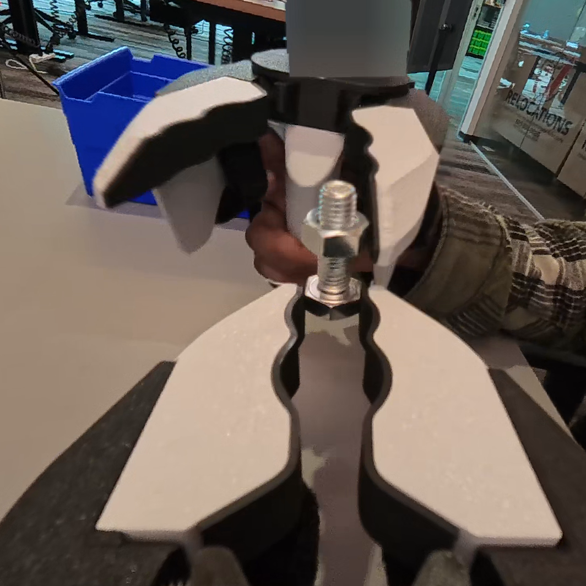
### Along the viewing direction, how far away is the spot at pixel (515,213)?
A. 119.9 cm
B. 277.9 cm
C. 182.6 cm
B

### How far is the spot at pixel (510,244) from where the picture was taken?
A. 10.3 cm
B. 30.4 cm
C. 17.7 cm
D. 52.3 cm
B

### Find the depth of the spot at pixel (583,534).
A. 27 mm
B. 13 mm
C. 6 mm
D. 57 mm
D

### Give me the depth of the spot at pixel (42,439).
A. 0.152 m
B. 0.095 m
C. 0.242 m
C

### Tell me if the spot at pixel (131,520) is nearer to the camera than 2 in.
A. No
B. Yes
A

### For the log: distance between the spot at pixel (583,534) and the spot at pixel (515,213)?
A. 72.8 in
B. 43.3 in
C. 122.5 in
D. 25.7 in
C

